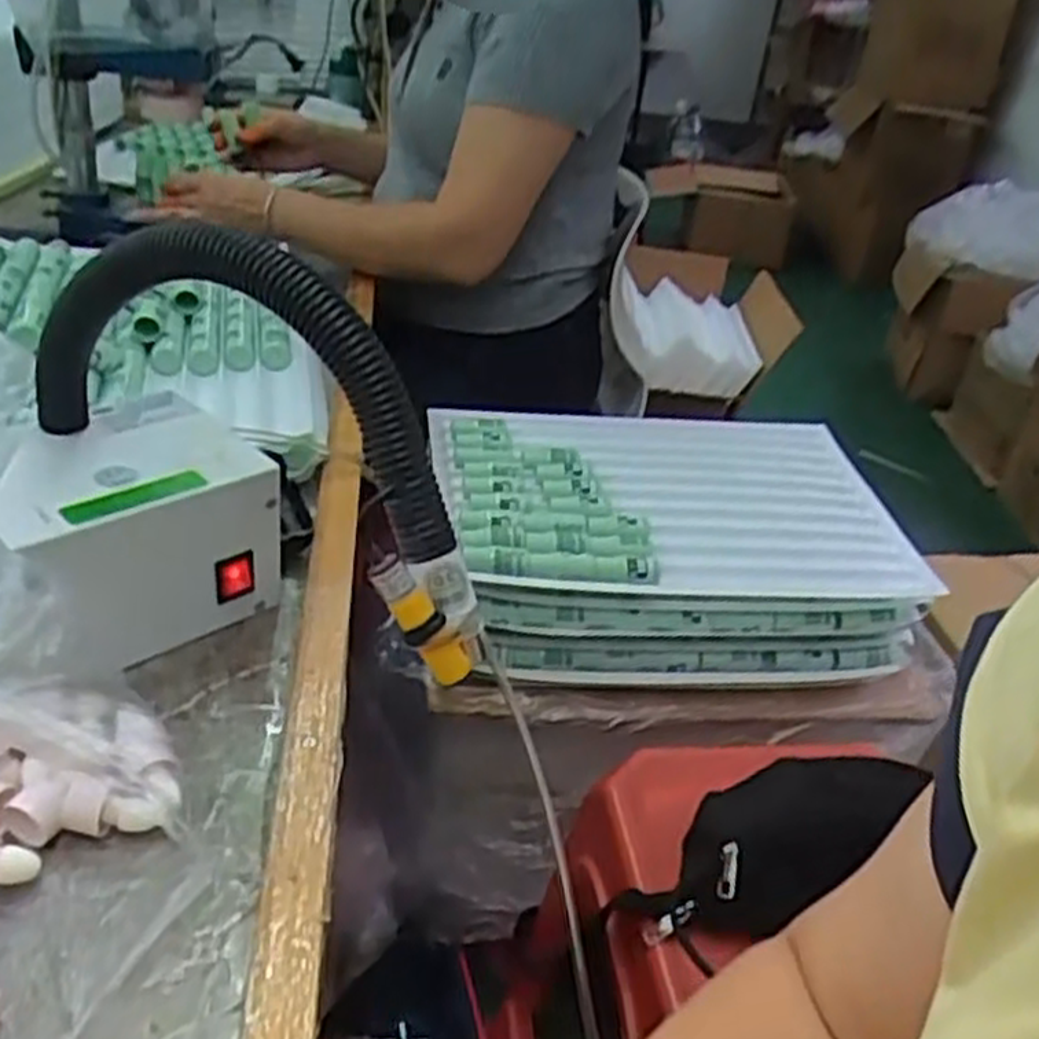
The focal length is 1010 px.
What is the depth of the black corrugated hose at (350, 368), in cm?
51.1
